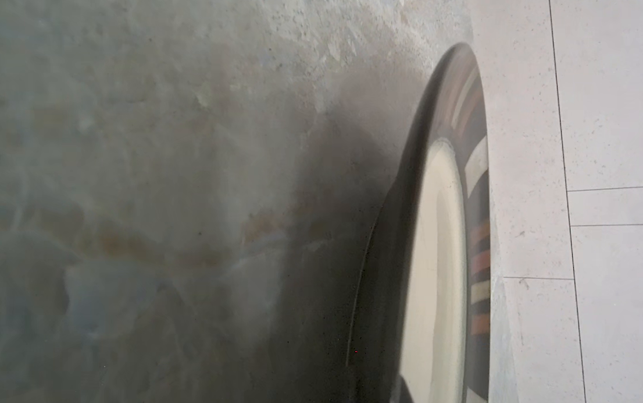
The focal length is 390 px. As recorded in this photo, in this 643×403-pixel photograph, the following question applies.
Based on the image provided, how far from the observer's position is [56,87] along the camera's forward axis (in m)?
0.07

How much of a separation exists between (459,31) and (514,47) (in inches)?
4.35

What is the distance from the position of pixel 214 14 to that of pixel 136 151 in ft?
0.13

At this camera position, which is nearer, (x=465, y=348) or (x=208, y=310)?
(x=208, y=310)

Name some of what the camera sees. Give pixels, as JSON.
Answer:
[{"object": "plate", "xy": [429, 277]}]

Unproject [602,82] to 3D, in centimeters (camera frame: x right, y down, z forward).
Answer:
(27.9, -11.0, 35.1)

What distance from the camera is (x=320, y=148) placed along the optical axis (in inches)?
5.43

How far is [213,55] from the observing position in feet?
0.33

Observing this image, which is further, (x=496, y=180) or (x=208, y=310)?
(x=496, y=180)

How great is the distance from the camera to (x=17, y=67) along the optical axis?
6.8 centimetres

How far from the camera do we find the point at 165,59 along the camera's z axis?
0.09 metres

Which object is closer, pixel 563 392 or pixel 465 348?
pixel 465 348

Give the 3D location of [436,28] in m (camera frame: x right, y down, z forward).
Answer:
(0.082, -0.114, 0.260)

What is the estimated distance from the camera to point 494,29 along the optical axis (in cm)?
38.7

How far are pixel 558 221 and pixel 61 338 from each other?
45.9cm

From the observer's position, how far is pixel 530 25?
368 mm

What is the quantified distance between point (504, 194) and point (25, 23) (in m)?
0.45

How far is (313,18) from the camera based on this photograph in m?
0.14
